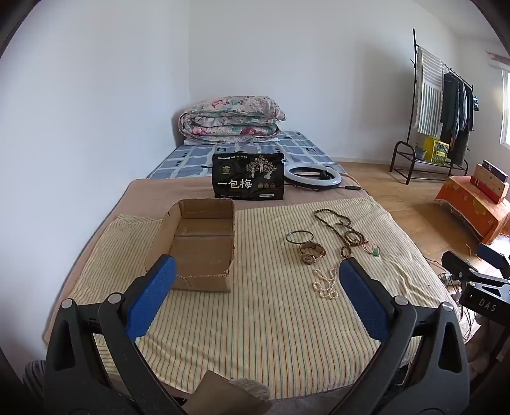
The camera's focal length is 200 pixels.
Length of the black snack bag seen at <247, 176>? About 0.231 meters
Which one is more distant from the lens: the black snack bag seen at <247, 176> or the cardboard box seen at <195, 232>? The black snack bag
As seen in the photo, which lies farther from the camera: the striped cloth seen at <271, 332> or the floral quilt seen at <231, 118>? The floral quilt
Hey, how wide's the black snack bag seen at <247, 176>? About 0.150 meters
